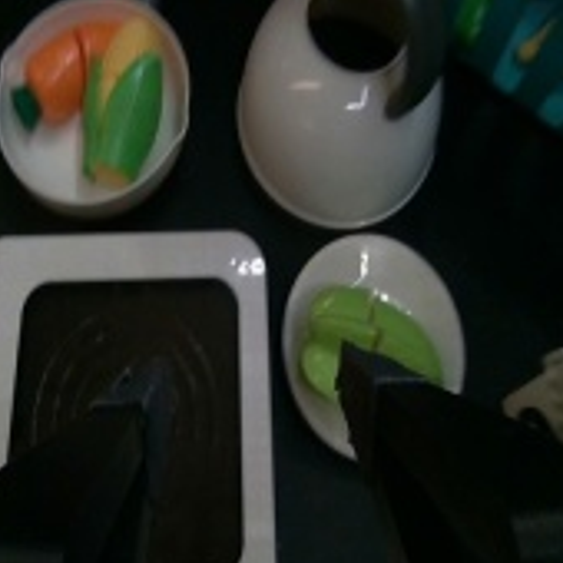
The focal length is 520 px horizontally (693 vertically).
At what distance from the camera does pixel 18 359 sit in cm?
24.3

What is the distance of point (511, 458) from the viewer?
0.286 ft

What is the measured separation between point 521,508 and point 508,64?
29.4cm

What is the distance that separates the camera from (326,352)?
0.25 m

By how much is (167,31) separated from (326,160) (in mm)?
112

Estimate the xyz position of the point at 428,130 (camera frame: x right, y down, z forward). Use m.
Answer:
(0.078, -0.061, 0.292)

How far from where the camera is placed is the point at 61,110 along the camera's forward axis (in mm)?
294

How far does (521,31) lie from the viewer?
0.30 metres

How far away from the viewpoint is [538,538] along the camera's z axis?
74mm

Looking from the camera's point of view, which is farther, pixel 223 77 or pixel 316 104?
pixel 223 77

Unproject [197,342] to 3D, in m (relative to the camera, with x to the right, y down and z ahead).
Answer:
(-0.042, 0.023, 0.253)

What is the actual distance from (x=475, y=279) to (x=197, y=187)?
0.532 ft

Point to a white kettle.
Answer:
(336, 57)

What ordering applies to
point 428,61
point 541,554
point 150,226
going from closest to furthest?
1. point 541,554
2. point 428,61
3. point 150,226

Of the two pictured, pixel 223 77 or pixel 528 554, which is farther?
pixel 223 77

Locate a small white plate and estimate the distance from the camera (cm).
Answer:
[365, 263], 28.9 cm

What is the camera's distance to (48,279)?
25.4cm

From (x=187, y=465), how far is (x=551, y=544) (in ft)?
0.61

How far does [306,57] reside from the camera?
26.8 centimetres
